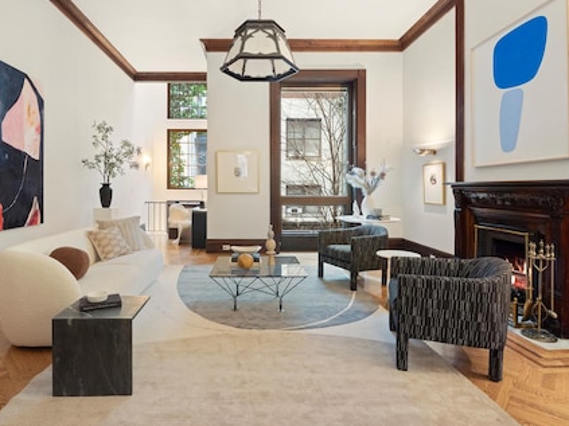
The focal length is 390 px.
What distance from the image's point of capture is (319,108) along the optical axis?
7257 mm

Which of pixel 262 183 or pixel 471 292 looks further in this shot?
pixel 262 183

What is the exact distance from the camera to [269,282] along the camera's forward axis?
4.82 meters

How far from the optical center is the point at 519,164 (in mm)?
3738

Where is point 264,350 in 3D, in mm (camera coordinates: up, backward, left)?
(-1004, -2926, 156)

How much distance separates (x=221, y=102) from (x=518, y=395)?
590cm

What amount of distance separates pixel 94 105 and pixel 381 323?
5.70 meters

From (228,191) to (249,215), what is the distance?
0.58 metres

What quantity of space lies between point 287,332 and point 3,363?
2.05m

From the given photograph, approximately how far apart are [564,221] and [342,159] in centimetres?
437

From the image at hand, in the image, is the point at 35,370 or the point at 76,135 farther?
the point at 76,135

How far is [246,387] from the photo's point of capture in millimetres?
2377

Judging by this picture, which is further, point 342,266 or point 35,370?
point 342,266

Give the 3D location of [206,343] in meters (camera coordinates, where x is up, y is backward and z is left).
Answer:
(-0.99, -3.02, 0.61)

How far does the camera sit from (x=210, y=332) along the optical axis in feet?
10.6

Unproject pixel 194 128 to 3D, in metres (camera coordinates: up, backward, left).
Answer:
(2.45, -11.02, 2.61)

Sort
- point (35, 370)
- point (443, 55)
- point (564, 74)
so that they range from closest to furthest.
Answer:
point (35, 370)
point (564, 74)
point (443, 55)

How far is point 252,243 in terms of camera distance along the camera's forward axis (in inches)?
275

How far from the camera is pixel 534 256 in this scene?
10.8ft

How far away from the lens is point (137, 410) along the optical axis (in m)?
2.11

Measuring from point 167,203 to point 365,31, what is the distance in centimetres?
682

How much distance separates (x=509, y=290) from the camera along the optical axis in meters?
2.63

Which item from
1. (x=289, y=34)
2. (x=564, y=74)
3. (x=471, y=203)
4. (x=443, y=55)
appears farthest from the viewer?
(x=289, y=34)
